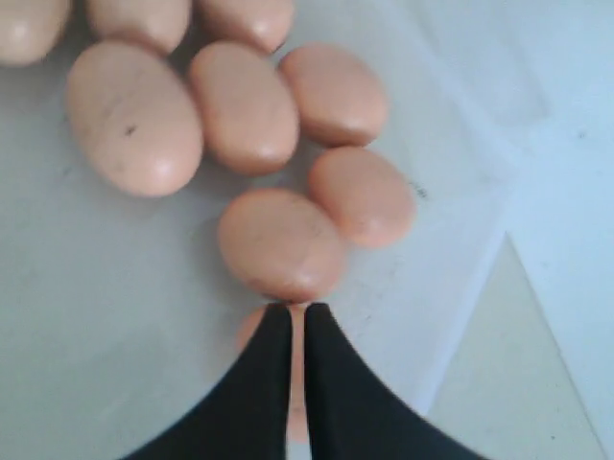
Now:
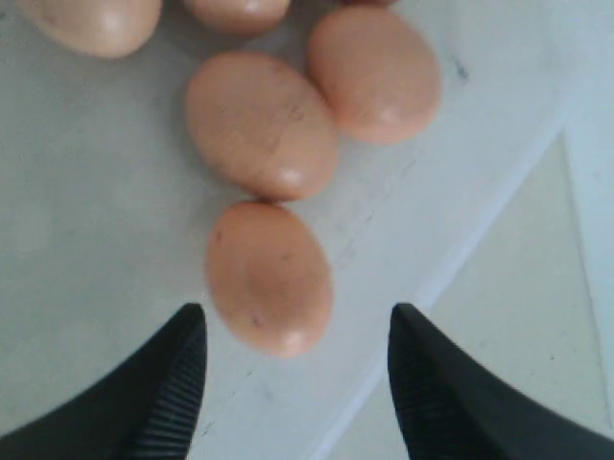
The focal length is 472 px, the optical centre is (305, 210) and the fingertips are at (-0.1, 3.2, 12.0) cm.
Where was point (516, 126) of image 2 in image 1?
[473, 230]
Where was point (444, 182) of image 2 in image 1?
[428, 280]
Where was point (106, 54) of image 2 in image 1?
[156, 192]
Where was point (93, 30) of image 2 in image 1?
[148, 174]
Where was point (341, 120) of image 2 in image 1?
[344, 231]
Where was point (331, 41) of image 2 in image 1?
[327, 174]
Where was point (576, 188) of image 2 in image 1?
[532, 278]
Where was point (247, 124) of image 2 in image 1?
[279, 243]
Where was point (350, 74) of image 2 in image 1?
[346, 196]
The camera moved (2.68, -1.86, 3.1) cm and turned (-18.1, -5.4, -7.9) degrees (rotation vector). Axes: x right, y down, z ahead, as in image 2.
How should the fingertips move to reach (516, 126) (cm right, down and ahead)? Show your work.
Same point in image 1: (473, 230)
Lens distortion: small
Without the rotation = (473, 230) rotated by (18.1, 5.4, 7.9) degrees = (537, 104)
Shift in y = 104 - 126 = -22 px
Pixels from centre = 104 - 210 = -106 px
Depth = (focal length * move down - pixels from centre * move ahead) / shift = (472 * (-1.86) - (-106) * 3.1) / (-22) = (-877.92 - (-328.6)) / (-22) = -549.32 / (-22) = 25.0 cm
Right of the camera = (x - centre x) * depth / focal length = (516 - 305) * 25.0 / 472 = 11.2 cm
Down from the camera = (y - centre y) * depth / focal length = (126 - 210) * 25.0 / 472 = -4.4 cm
Offset = (right, down, depth) - fingertips = (11.2, -4.4, 25.0) - (-0.1, 3.2, 12.0) = (11.3, -7.6, 13.0) cm
Between the fingers? no
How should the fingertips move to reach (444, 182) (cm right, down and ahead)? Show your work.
Same point in image 1: (428, 280)
Lens distortion: small
Without the rotation = (428, 280) rotated by (18.1, 5.4, 7.9) degrees = (476, 150)
Shift in x = 476 - 444 = 32 px
Pixels from centre = 476 - 305 = 171 px
Depth = (focal length * move right - pixels from centre * move ahead) / shift = (472 * 2.68 - 171 * 3.1) / 32 = (1264.96 - 530.1) / 32 = 734.86 / 32 = 23.0 cm
Right of the camera = (x - centre x) * depth / focal length = (444 - 305) * 23.0 / 472 = 6.8 cm
Down from the camera = (y - centre y) * depth / focal length = (182 - 210) * 23.0 / 472 = -1.4 cm
Offset = (right, down, depth) - fingertips = (6.8, -1.4, 23.0) - (-0.1, 3.2, 12.0) = (6.9, -4.6, 11.0) cm
Between the fingers? no
